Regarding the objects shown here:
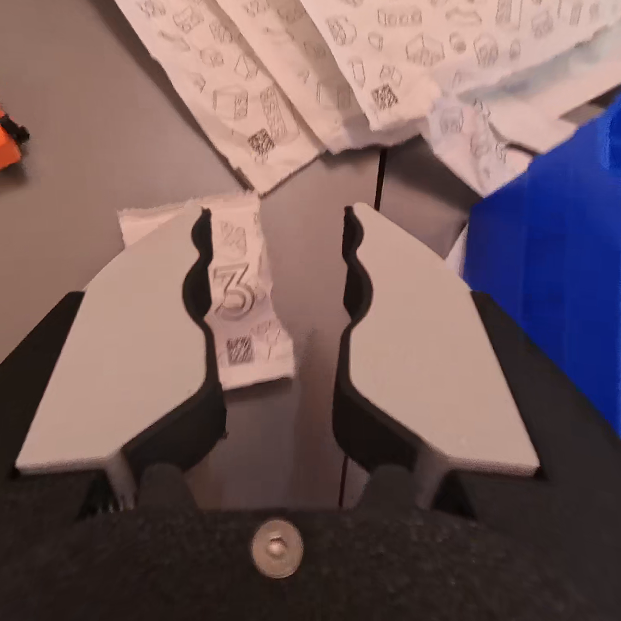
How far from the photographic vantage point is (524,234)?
7.31 inches

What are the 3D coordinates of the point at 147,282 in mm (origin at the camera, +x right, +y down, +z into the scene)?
(-36, -7, 92)

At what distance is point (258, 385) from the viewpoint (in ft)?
0.680

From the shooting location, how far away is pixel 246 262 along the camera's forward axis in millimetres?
186

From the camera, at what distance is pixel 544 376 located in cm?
8.1

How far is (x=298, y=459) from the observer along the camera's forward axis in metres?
0.210

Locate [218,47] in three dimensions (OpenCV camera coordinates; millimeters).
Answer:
(-48, -135, 202)

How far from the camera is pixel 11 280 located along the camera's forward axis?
0.605ft

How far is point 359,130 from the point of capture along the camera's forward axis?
0.212 meters

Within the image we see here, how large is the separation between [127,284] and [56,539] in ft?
0.167

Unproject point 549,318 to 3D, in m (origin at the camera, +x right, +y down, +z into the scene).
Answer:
(0.083, 0.000, 0.164)

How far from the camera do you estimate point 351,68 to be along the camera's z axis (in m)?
0.200

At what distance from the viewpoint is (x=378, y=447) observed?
0.076 m
